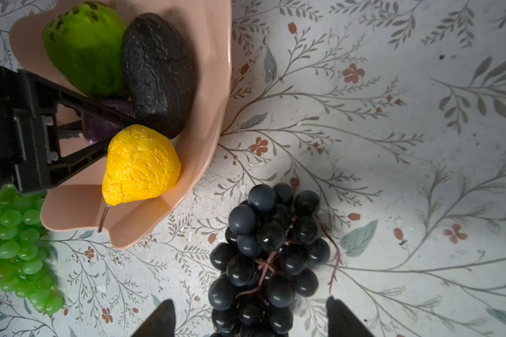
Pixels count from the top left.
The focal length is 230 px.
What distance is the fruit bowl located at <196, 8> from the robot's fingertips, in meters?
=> 0.211 m
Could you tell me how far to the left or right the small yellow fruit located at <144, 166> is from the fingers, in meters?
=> 0.080 m left
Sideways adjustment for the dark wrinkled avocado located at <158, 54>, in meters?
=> 0.075 m left
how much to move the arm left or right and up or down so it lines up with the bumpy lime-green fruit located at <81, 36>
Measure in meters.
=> 0.138 m left; 0.106 m up
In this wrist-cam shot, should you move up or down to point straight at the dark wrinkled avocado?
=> up
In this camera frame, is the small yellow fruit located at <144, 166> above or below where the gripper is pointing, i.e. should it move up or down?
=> up
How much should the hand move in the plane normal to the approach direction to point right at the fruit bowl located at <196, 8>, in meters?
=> 0.049 m left; 0.125 m up
